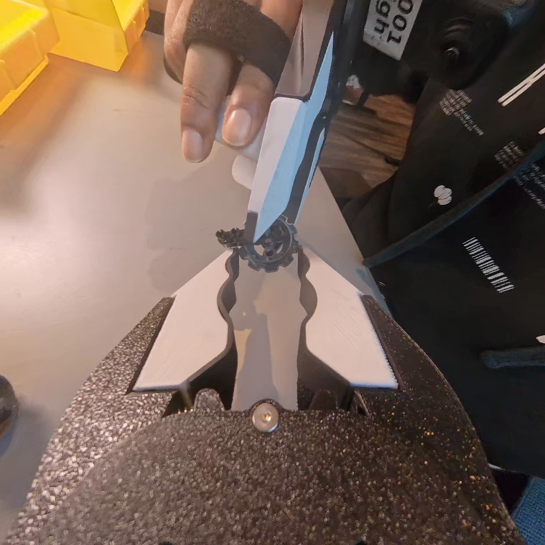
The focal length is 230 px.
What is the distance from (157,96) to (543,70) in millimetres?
410

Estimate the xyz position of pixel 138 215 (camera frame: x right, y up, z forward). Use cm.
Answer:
(-12.5, 5.3, 21.3)

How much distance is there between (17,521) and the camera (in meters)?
0.10

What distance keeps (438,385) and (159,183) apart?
0.28m

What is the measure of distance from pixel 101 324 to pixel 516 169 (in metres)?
0.30

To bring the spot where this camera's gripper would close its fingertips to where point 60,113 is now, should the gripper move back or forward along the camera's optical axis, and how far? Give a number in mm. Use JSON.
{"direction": "forward", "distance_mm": 101}

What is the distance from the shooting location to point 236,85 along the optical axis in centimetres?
10.8

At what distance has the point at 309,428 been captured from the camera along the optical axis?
50 mm

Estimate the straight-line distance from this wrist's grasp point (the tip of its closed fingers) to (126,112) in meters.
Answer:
0.30

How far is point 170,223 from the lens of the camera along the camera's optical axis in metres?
0.22

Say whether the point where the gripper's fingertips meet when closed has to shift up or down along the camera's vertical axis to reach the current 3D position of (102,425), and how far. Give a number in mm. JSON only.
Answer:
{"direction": "down", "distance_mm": 50}

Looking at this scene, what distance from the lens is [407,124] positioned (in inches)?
117.31

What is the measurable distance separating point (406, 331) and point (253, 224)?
198 millimetres

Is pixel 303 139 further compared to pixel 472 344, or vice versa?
pixel 472 344

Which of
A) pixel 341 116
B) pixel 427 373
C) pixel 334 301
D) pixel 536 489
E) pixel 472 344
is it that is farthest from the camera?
pixel 341 116

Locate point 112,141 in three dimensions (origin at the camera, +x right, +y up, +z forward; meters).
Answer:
(-0.178, 0.146, 0.255)

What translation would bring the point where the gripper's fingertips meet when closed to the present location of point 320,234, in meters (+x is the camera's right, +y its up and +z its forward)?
(0.058, 0.031, 0.125)

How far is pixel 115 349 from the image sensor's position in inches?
2.86

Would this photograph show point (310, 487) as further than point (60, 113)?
No

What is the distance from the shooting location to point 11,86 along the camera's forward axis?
211 mm

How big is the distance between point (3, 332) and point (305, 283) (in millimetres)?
183

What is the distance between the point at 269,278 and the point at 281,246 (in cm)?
8.0

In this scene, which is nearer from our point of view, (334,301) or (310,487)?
(310,487)

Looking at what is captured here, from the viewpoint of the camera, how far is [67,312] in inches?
6.06

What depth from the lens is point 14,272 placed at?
0.515 feet

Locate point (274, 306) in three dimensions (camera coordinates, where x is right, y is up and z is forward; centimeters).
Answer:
(0.2, -3.1, 20.6)

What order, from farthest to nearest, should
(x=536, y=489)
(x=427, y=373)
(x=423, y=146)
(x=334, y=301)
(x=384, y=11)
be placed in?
(x=536, y=489)
(x=423, y=146)
(x=384, y=11)
(x=334, y=301)
(x=427, y=373)
